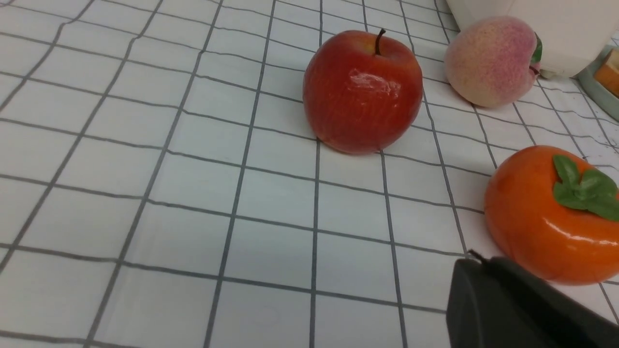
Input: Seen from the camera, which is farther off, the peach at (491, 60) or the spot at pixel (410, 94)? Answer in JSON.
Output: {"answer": "peach at (491, 60)"}
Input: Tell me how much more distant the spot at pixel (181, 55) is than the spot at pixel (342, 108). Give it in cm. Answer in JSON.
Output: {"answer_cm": 7.0}
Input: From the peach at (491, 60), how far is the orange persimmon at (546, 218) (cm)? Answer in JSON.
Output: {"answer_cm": 16.6}
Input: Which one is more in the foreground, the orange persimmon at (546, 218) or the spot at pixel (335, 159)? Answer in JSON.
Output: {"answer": "orange persimmon at (546, 218)"}
